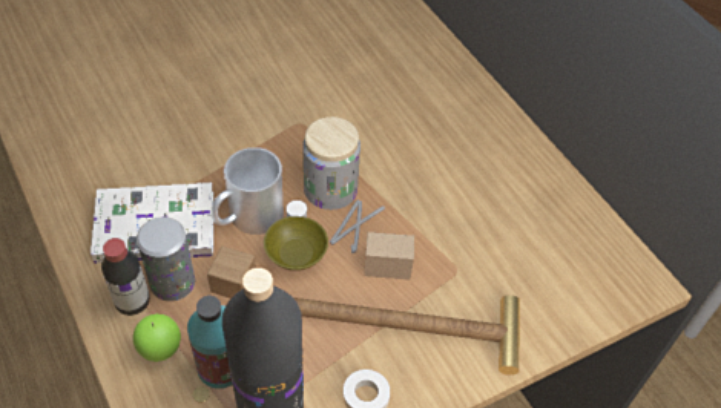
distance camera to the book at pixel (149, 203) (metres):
1.27
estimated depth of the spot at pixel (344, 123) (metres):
1.25
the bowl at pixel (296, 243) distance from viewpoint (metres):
1.27
